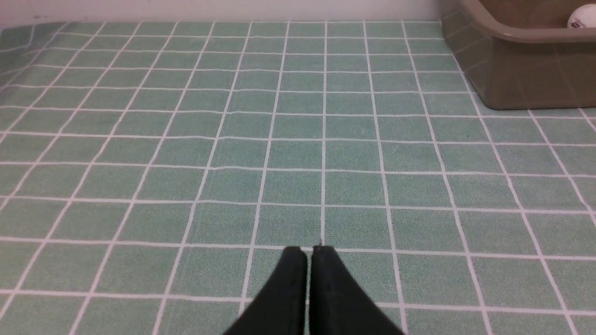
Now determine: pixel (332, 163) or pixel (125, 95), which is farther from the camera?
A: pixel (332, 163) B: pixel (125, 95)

B

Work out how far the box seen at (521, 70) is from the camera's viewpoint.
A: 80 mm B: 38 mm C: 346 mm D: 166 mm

C

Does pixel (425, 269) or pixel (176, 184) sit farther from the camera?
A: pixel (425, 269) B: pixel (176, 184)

B

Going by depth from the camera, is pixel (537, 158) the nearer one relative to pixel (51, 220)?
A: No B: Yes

A

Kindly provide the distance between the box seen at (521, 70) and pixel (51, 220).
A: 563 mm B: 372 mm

B

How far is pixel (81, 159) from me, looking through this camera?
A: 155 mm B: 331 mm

B

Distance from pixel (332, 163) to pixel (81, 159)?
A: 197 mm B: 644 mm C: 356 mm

A

